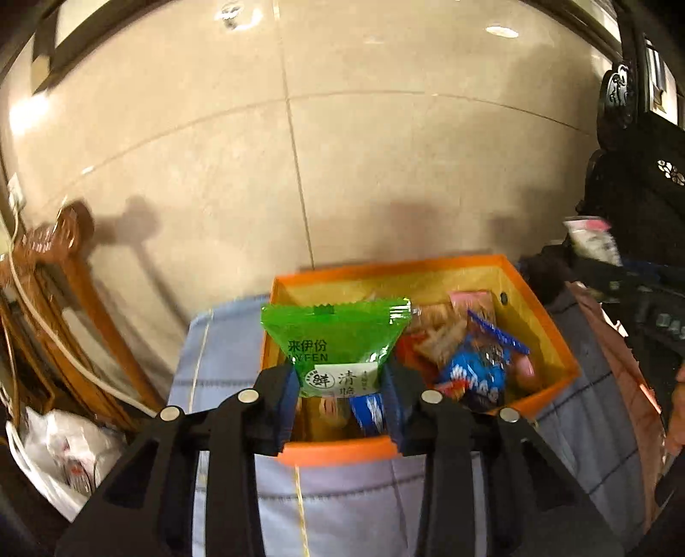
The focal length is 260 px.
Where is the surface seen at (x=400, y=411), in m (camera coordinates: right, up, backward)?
(0.020, -0.041, -0.076)

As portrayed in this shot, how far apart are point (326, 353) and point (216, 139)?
0.307 m

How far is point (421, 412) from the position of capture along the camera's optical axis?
74 mm

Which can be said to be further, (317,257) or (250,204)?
(317,257)

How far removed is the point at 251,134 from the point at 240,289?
0.804 ft

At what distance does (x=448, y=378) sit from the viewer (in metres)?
0.261

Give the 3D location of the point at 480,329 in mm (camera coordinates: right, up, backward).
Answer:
(185, -58, -303)

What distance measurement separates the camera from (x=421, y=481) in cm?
22.5

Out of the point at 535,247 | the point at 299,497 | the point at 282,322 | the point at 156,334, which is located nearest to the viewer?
the point at 282,322

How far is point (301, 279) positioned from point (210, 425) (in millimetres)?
262

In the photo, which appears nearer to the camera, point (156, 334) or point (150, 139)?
point (150, 139)

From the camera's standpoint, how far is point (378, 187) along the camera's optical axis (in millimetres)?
326

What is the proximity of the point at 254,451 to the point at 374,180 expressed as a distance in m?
0.322

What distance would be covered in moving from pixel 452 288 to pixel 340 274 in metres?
0.158

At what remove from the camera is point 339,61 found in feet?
0.726

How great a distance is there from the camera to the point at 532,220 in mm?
356

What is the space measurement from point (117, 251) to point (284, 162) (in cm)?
34.5

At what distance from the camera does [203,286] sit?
0.407 meters

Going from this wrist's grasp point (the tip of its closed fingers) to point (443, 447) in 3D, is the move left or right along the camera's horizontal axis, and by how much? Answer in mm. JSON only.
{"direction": "right", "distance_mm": 28}

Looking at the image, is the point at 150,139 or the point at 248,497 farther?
the point at 150,139

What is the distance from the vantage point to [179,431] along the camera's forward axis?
0.060 metres

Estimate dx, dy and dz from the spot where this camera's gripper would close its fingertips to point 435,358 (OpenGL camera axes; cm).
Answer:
(11.8, -5.5, -16.6)

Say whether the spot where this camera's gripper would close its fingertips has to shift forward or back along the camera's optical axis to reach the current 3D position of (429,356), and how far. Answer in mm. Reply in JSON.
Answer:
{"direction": "forward", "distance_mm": 168}

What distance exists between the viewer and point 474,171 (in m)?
0.310

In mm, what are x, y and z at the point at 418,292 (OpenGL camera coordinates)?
(108, -11, -345)

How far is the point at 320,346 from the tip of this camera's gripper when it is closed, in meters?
0.035

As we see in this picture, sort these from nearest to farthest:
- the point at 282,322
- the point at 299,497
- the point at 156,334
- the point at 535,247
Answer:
the point at 282,322 < the point at 299,497 < the point at 535,247 < the point at 156,334
